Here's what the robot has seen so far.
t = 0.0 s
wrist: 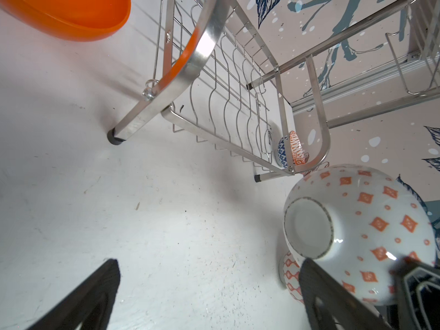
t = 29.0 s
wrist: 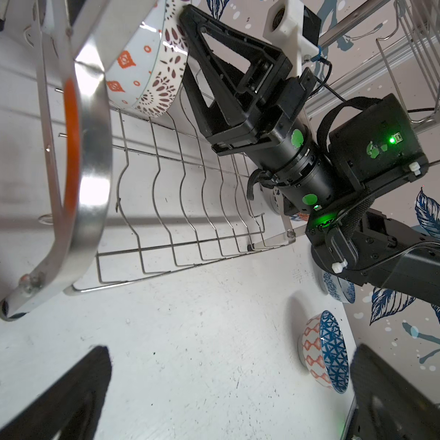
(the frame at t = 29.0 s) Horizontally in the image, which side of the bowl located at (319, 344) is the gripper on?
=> Left
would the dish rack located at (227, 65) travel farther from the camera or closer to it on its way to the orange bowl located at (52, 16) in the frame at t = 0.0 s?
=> Closer
